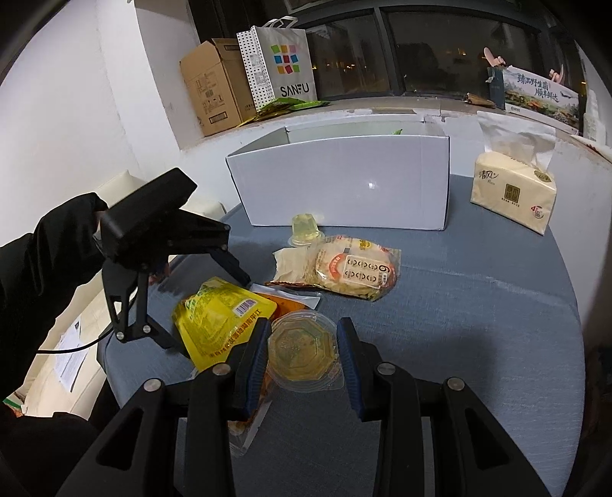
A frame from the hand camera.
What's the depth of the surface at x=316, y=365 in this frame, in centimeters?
Somewhere near 11.2 centimeters.
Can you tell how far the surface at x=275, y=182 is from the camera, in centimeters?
Depth: 29.5 centimeters.
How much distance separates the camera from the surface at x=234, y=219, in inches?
Roughly 16.1 inches from the viewpoint.
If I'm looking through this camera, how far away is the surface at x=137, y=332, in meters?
It's about 0.161 meters away.
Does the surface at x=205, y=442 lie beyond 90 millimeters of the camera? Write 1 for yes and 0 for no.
0
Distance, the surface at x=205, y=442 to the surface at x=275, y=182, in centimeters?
Estimated: 29.5 centimeters.
